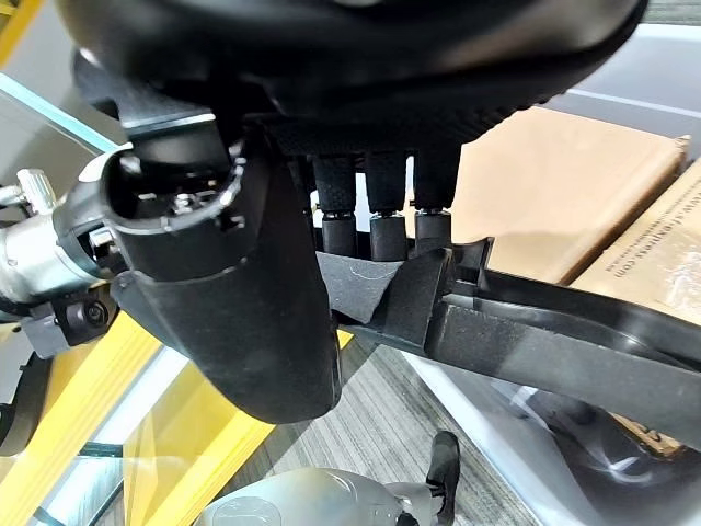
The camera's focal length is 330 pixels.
Is the camera more than 20cm away from the surface at 611,305? True or false?
false

Relative to the camera, is the surface at 571,375 nearer than the surface at 652,270? True or false?
true

From the camera's viewpoint, is the surface at 106,302 closer in than the surface at 688,330? True or false?
false

Compute the depth of the surface at 15,496 in camera coordinates. I need it in cm. A rough figure will do. Tell me briefly.
Looking through the camera, the surface at 15,496 is about 56cm away.

